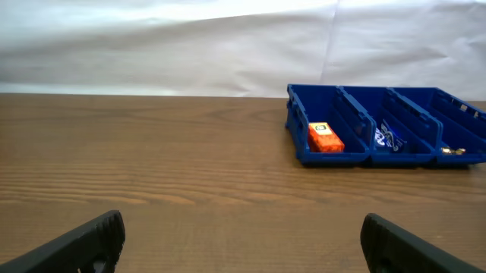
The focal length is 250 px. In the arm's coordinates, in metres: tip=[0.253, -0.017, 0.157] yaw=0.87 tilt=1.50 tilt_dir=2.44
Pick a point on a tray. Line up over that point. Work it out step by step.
Tray: pixel (334, 158)
Where the gripper would land: below the image
Error right in the image ≈ 0.133 m
Error up in the image ≈ 0.241 m
Image right, in the arm's axes = (cos(yaw), sin(yaw)) = (cos(0.87), sin(0.87)) = (0.645, 0.764)
Image up, in the arm's axes = (-sin(yaw), cos(yaw)) = (-0.764, 0.645)
Move = error right × image right + error up × image up = 0.133 × (0.645, 0.764) + 0.241 × (-0.764, 0.645) = (-0.098, 0.257) m
Goal = tip + move = (0.253, -0.017) + (-0.098, 0.257) = (0.155, 0.240) m
Distance to move = √((-0.098)² + 0.257²) = 0.275 m
Lined up already (within 0.02 m)? 0.275 ≥ 0.02, so no
